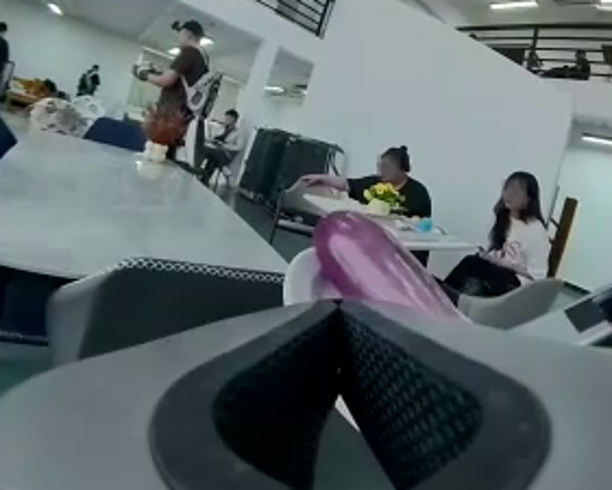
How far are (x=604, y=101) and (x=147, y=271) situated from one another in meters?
5.377

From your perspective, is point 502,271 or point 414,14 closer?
point 502,271

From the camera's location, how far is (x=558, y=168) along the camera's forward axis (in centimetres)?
233.5

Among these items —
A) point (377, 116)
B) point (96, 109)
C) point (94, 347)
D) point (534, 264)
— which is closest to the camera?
point (94, 347)

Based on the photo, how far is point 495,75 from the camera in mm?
2641

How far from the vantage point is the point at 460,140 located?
2.982 meters

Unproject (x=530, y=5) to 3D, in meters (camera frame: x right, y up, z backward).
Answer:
(5.198, 5.135, -5.157)

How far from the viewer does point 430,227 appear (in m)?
1.627

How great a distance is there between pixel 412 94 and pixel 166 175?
3135mm

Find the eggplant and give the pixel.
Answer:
[377,260]

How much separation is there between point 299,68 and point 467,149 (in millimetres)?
3820

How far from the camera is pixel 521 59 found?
3.867 meters

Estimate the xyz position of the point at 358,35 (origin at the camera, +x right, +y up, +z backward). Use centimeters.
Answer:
(74.5, 298.2, -405.3)

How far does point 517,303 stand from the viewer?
1.297 metres

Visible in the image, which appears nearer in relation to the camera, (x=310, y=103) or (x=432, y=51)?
(x=432, y=51)

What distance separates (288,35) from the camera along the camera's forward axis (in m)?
4.509

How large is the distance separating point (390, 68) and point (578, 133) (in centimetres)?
339.9

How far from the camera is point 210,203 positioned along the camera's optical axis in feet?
3.512
